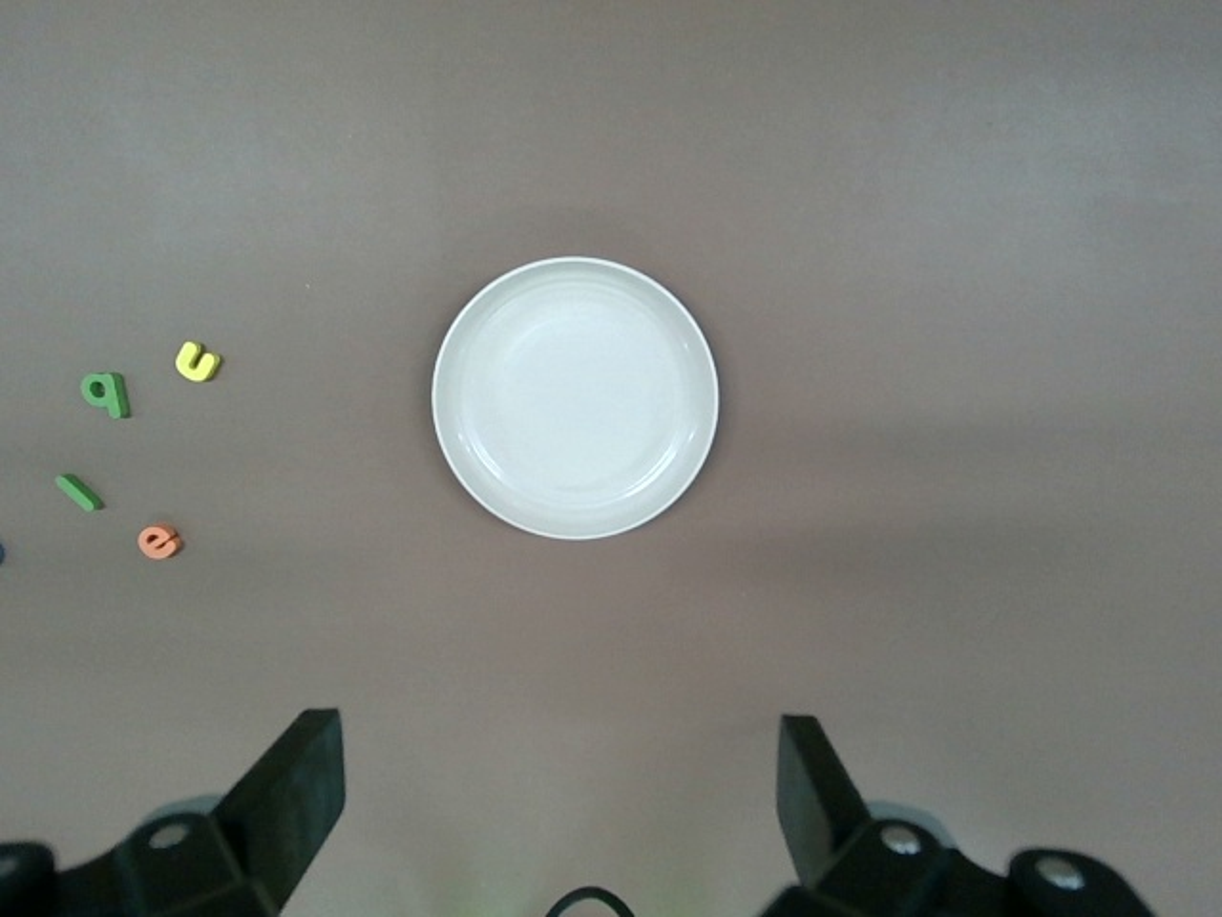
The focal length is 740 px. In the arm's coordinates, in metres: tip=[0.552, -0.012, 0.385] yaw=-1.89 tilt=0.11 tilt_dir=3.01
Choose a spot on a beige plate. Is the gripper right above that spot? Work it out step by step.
Beige plate: pixel (573, 400)
Where the gripper would land: (585, 429)
Error right in the image ≈ -0.008 m
Error up in the image ≈ 0.021 m
Image right, in the arm's axes = (cos(yaw), sin(yaw)) = (cos(-1.89), sin(-1.89)) = (-0.314, -0.949)
Image up, in the arm's axes = (-sin(yaw), cos(yaw)) = (0.949, -0.314)
Move = error right × image right + error up × image up = -0.008 × (-0.314, -0.949) + 0.021 × (0.949, -0.314) = (0.022, 0.001) m
Goal = tip + move = (0.552, -0.012) + (0.022, 0.001) = (0.574, -0.011) m
Distance to move = √(0.022² + 0.001²) = 0.022 m
Lined up (within 0.02 m)? 0.022 ≥ 0.02, so no
